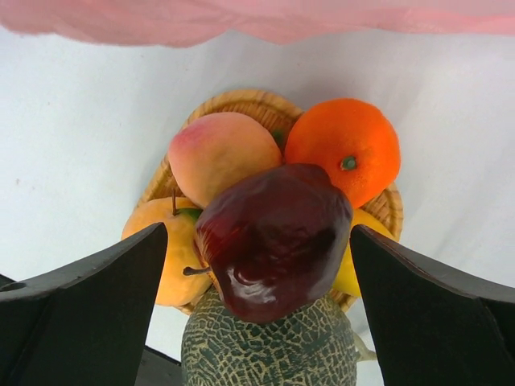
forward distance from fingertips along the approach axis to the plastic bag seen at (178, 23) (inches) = 6.7
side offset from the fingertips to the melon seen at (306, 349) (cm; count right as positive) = 2.7
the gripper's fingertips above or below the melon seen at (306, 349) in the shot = above
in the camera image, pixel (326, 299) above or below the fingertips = below
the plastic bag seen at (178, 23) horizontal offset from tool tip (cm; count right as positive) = -6.2
